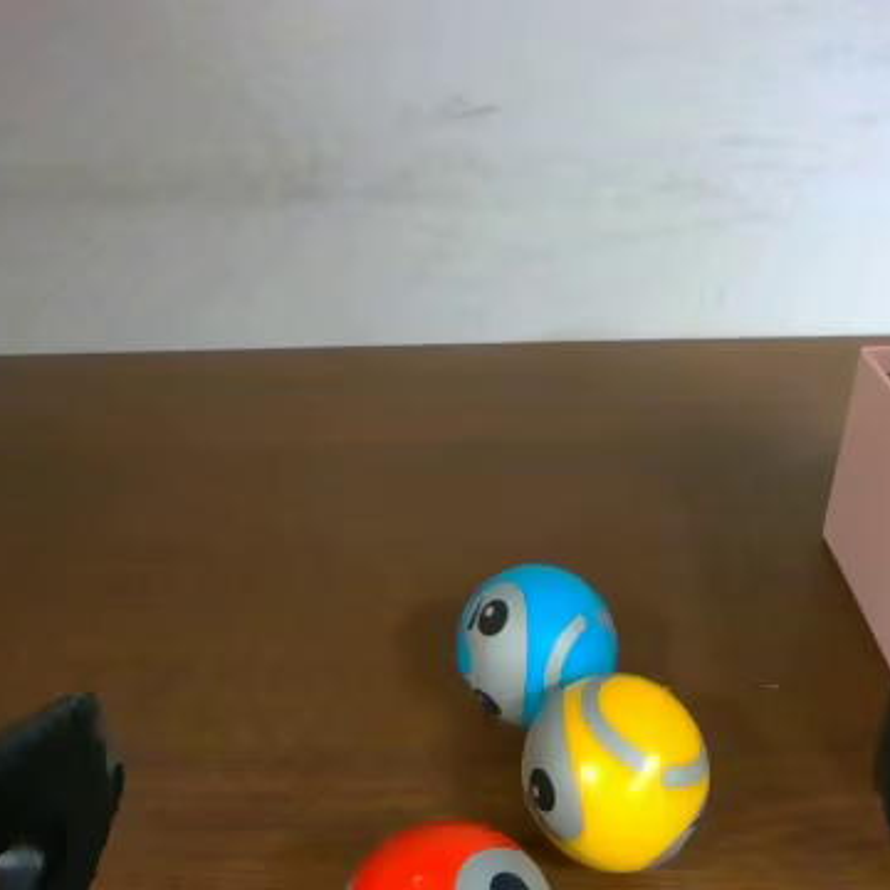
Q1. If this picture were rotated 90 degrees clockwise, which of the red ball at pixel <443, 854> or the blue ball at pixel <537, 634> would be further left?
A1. the red ball

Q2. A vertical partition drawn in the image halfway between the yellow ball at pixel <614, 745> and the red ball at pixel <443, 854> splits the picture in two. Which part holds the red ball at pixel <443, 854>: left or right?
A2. left

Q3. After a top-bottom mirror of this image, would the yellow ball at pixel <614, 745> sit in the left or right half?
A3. right

